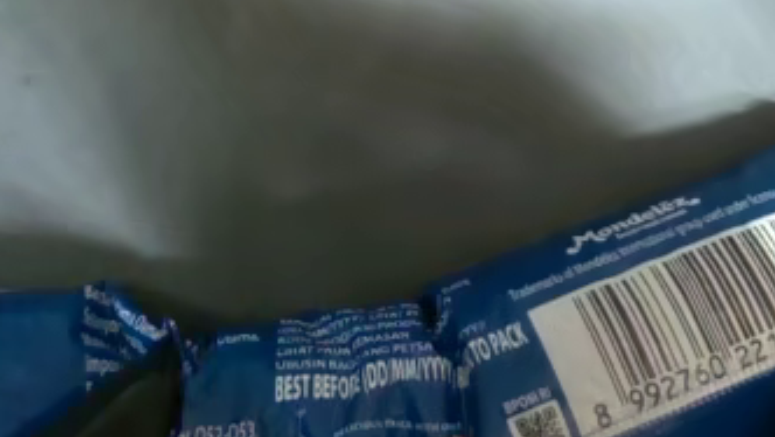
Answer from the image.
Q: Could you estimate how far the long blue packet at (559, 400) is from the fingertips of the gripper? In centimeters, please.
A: Around 1.3 centimeters to the long blue packet at (559, 400).
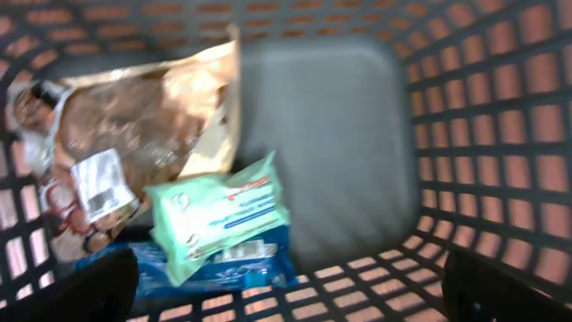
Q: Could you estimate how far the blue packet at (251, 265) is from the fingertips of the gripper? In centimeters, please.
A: Around 17.7 centimeters to the blue packet at (251, 265).
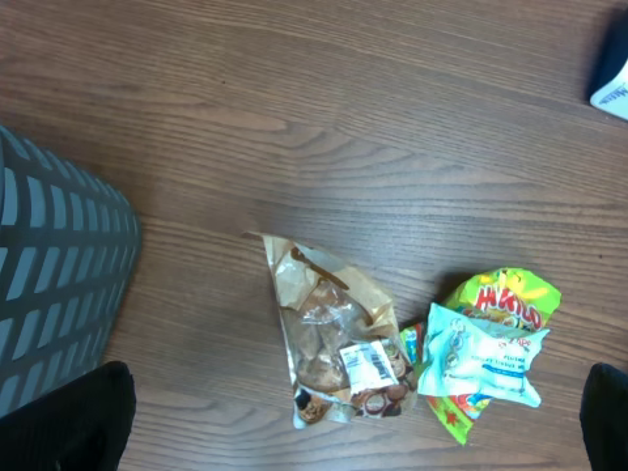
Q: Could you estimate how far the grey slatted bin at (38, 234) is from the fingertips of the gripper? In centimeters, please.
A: Around 18.8 centimeters to the grey slatted bin at (38, 234).
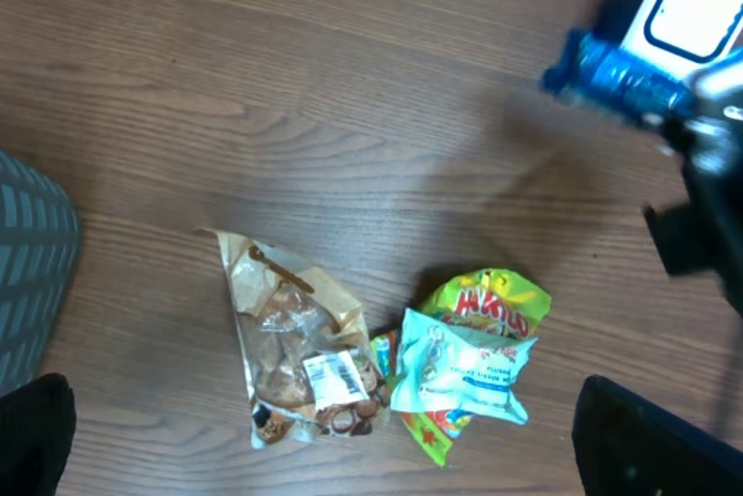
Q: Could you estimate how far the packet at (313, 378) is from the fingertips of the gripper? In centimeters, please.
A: Around 30.8 centimeters to the packet at (313, 378).
